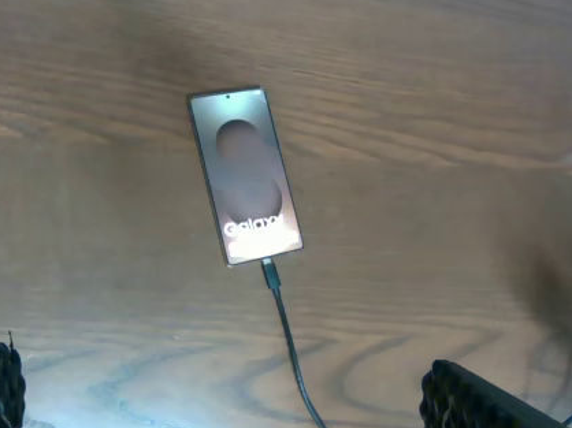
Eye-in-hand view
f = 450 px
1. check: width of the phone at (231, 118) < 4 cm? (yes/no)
No.
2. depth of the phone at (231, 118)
Around 42.3 cm.
